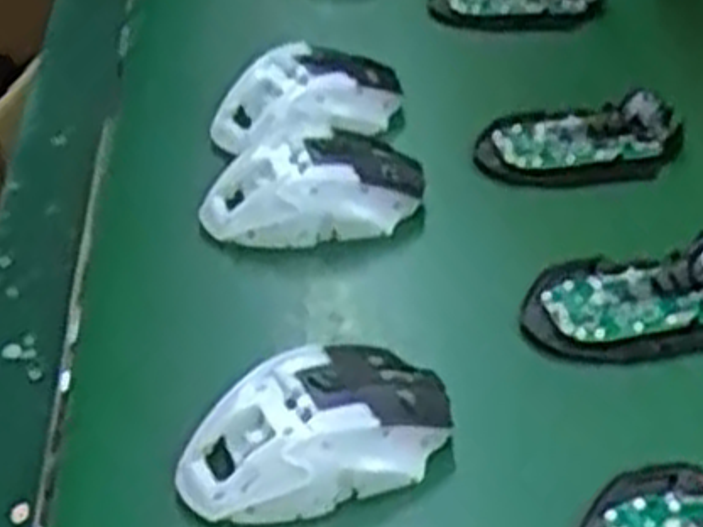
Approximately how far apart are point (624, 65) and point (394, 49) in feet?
0.479

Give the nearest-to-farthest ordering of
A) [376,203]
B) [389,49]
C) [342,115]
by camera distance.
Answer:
1. [376,203]
2. [342,115]
3. [389,49]

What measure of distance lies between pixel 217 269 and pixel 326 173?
2.92 inches

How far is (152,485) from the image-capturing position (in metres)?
0.544

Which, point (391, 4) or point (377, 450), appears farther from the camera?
point (391, 4)

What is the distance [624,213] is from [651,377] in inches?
5.82

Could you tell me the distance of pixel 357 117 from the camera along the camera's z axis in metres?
0.757

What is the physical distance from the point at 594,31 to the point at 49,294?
1.349 feet

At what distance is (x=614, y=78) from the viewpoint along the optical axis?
32.35 inches

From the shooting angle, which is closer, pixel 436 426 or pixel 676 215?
pixel 436 426

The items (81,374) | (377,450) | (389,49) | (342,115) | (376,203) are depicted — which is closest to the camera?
(377,450)

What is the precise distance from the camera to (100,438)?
1.868 ft

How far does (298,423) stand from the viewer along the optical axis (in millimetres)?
527

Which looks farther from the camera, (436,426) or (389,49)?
(389,49)

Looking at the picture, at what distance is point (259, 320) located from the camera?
0.637 meters

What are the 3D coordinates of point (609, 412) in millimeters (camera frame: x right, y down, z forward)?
(112, 65, 569)

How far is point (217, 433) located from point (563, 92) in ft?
1.217

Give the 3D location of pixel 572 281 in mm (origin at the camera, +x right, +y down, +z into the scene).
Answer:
(106, 9, 628)

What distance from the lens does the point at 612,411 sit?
1.868 ft

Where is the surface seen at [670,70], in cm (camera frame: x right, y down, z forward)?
(19.9, -12.1, 82.3)

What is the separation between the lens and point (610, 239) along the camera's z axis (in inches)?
27.72

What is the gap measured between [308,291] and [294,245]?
0.026 metres
